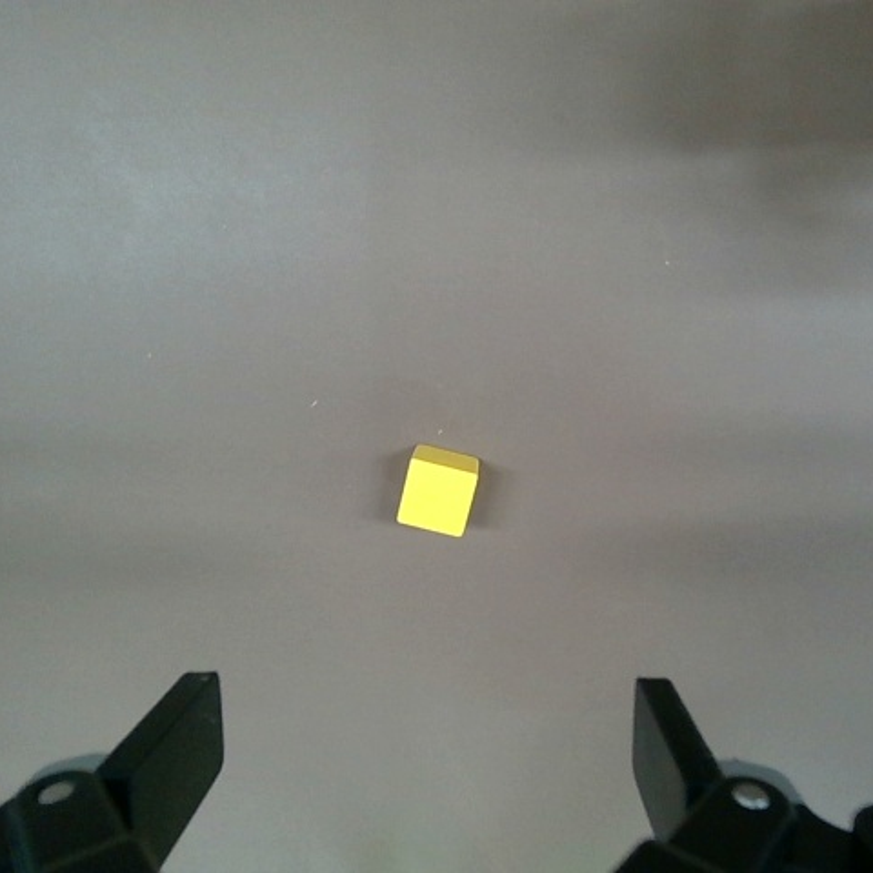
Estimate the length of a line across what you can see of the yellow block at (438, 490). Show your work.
Physical span ≈ 5.1 cm
Edge pixels: (405, 482), (474, 499)
Span in the image = √((474 − 405)² + (499 − 482)²) = 71 px
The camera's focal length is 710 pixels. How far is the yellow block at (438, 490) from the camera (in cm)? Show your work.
Depth = focal length × physical span ÷ span in the image = 710 × 5.1 ÷ 71 = 51.0 cm
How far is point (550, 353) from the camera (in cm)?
53.2
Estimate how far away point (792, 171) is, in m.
0.501
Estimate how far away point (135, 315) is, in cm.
53.1
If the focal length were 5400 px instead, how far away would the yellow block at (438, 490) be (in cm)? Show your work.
Depth = focal length × physical span ÷ span in the image = 5400 × 5.1 ÷ 71 = 387.9 cm
